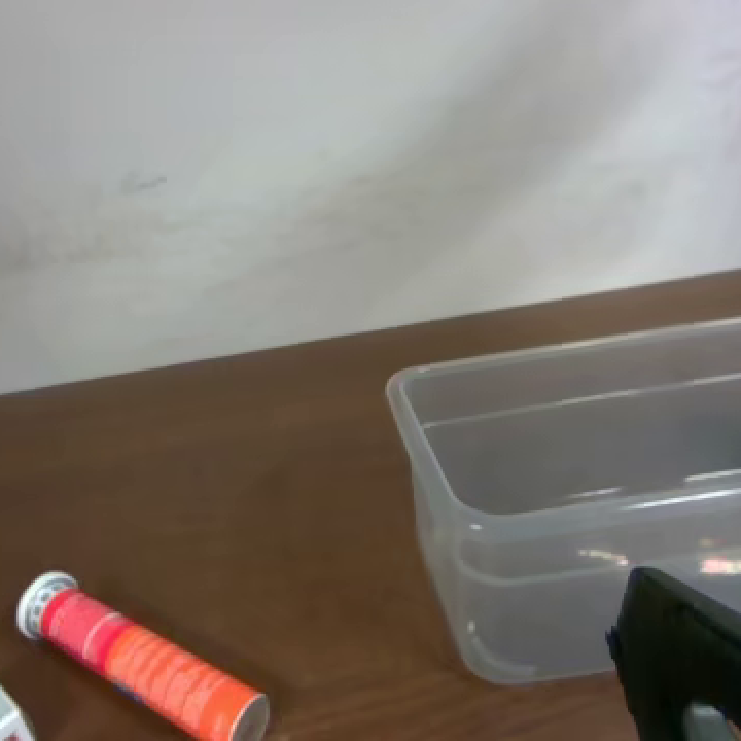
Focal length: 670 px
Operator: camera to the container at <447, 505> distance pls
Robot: Roughly 25.3 centimeters from the viewpoint.
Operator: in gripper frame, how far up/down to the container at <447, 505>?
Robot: For the arm to point straight at the container at <447, 505>, its up/down shift in the gripper frame is 8.4 centimeters down.
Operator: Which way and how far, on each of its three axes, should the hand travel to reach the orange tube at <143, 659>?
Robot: That's 6.9 centimeters left, 17.0 centimeters down and 13.6 centimeters forward.
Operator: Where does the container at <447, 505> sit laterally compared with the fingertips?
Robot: Should be 5.6 centimeters right.
